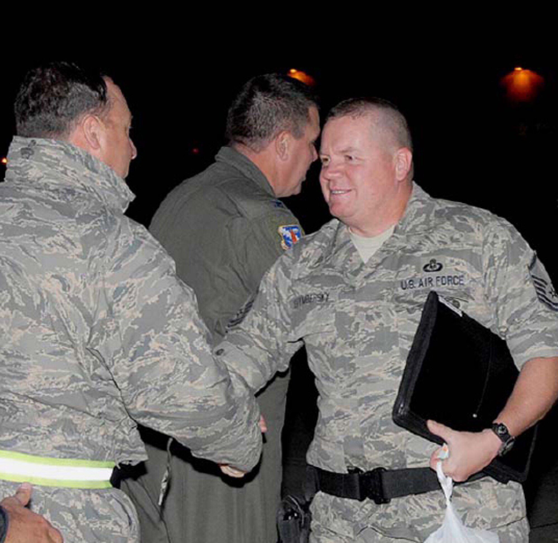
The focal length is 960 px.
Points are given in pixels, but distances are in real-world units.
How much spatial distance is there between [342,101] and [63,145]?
114 cm

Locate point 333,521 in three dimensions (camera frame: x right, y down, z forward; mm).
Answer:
(182, 831, 3186)

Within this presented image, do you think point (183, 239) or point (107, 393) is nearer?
point (107, 393)

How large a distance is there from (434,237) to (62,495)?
57.4 inches

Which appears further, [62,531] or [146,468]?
[146,468]

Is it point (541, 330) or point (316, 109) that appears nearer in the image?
point (541, 330)

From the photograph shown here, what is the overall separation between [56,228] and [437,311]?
1172 millimetres

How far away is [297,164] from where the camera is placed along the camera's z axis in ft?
14.4

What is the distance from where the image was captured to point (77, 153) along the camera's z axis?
105 inches

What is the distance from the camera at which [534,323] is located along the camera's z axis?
3.03 metres

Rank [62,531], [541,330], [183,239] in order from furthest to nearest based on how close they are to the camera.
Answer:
[183,239], [541,330], [62,531]

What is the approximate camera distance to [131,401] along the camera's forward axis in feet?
8.59

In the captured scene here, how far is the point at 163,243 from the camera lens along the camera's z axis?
14.0 ft

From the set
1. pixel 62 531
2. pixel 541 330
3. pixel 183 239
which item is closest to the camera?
pixel 62 531

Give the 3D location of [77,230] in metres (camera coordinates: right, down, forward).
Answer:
(-0.53, -0.11, 2.52)

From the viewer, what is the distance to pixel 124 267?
253cm

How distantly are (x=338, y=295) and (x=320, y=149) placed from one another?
0.57m

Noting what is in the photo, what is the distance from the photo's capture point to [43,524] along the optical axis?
229 centimetres

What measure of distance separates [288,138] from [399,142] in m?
1.02

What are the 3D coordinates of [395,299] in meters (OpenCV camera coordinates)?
(0.39, 0.09, 3.16)

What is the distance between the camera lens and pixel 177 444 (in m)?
4.00

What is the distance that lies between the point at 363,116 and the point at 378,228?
15.6 inches

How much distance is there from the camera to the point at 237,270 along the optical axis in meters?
4.02
